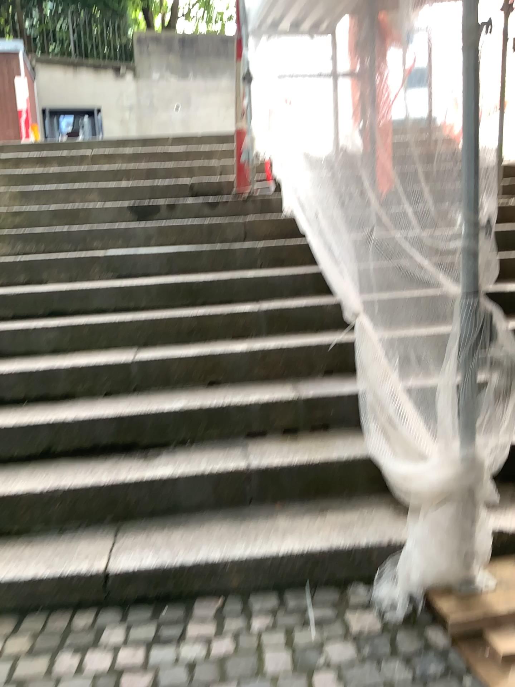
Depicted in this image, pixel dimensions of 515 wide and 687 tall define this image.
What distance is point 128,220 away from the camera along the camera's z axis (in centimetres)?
413

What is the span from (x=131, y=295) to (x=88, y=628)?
1.99 m

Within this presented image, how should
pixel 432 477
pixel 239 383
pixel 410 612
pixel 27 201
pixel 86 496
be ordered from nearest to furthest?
pixel 410 612, pixel 432 477, pixel 86 496, pixel 239 383, pixel 27 201

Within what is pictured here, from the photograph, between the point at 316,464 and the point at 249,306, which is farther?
the point at 249,306

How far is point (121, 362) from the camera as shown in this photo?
9.66 feet

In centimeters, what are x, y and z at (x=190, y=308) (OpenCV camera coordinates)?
(-38, -16, 330)

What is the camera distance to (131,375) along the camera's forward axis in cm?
287

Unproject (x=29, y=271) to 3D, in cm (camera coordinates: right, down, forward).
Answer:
(-141, -40, 356)

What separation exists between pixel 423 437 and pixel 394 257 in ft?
2.49

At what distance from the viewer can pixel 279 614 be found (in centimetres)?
184

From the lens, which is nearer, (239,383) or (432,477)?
(432,477)

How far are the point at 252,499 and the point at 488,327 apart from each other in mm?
1175

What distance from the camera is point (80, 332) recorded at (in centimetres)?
315

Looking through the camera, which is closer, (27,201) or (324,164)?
(324,164)

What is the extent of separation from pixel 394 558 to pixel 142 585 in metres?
0.89

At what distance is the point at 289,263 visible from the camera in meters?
3.69

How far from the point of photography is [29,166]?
4.92 m

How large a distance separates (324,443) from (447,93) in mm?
1422

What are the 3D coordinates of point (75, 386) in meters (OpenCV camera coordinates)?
(-0.89, 0.25, 2.81)

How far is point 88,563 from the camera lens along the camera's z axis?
1.96m

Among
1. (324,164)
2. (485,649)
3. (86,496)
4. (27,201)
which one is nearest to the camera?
(485,649)

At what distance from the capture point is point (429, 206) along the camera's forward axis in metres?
2.02

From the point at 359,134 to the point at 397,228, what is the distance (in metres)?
0.78
